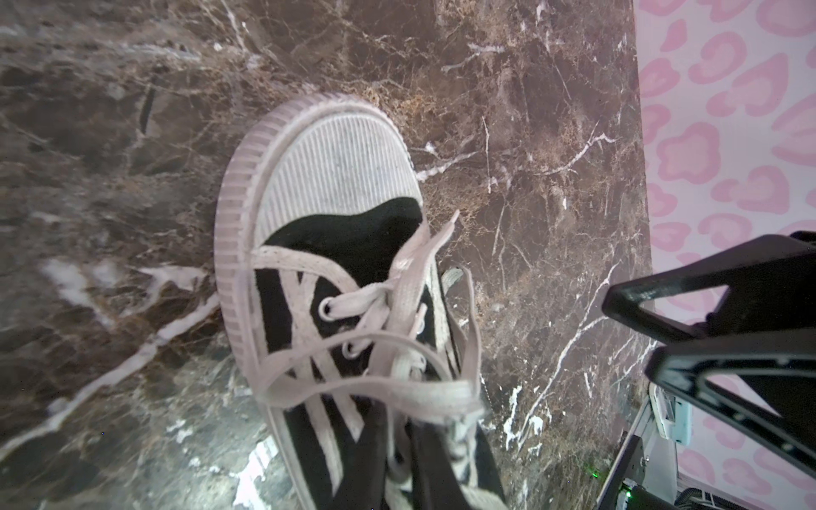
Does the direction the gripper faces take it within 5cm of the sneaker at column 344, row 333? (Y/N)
Y.
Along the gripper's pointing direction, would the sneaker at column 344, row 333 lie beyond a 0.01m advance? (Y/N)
Y.
